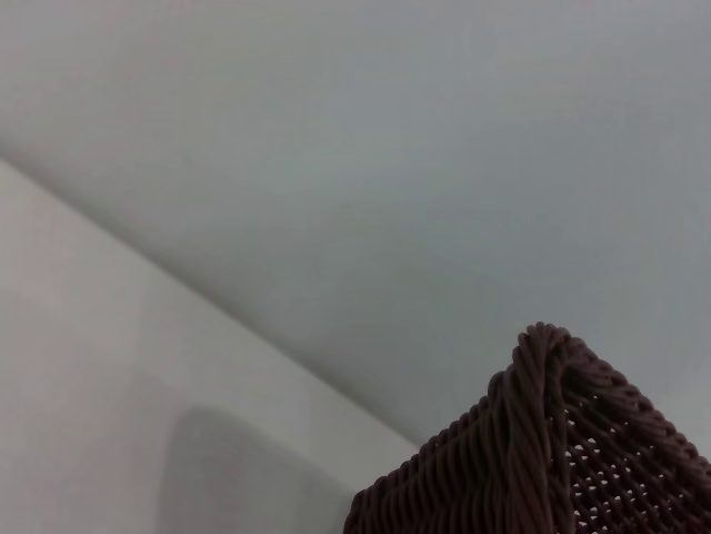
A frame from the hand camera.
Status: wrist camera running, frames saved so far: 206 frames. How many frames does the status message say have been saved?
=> The status message says 206 frames have been saved.
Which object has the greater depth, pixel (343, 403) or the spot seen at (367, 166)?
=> pixel (343, 403)
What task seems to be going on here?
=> Unclear, perhaps handling a basket
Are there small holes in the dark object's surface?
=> Yes, there are.
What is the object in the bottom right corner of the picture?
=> A dark woven basket
